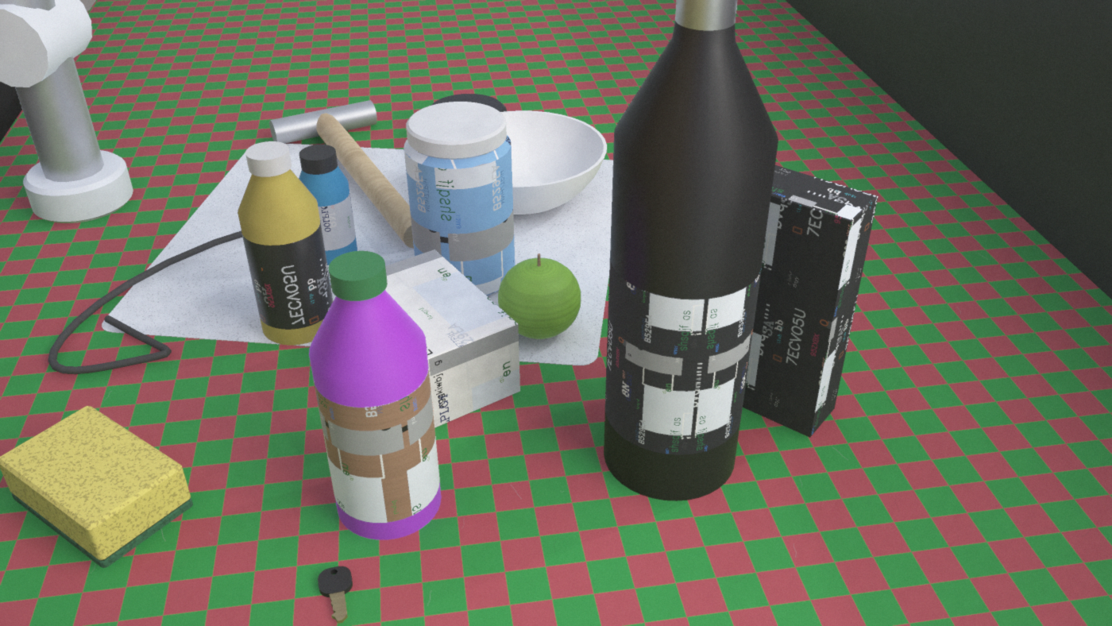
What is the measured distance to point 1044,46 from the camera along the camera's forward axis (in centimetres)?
87.7

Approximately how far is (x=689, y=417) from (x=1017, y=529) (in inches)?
8.54

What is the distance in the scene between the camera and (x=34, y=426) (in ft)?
2.291

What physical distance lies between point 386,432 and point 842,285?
0.290 m

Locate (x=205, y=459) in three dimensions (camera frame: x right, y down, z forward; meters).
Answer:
(-0.235, 0.098, 0.670)

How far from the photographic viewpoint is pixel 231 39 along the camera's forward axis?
52.23 inches

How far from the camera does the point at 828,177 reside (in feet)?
3.278

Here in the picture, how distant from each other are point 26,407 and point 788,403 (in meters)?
0.536

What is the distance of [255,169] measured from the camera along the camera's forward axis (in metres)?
0.704

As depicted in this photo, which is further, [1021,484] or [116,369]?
[116,369]

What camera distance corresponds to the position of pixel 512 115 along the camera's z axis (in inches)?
39.50

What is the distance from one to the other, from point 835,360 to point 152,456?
0.443 meters

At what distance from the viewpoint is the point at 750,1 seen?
4.752ft

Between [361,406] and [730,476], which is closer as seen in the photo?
[361,406]

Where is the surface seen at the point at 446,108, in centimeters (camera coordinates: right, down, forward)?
(-8.6, -16.1, 79.0)

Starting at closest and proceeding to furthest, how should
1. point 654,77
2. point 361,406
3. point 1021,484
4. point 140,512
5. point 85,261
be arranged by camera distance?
1. point 654,77
2. point 361,406
3. point 140,512
4. point 1021,484
5. point 85,261

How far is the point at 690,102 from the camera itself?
1.643ft

